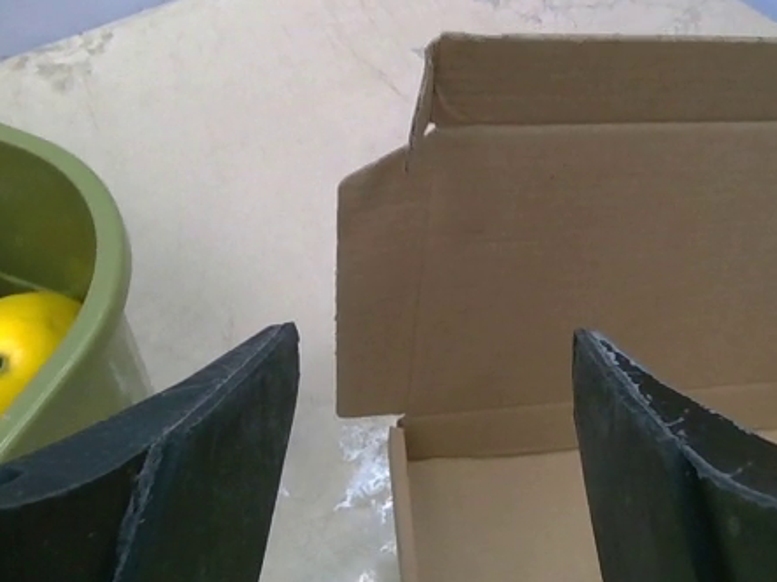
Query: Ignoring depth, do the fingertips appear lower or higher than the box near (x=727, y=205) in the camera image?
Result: lower
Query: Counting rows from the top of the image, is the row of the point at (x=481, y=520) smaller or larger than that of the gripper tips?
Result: larger
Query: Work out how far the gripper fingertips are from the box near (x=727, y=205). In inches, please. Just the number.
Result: 4.9
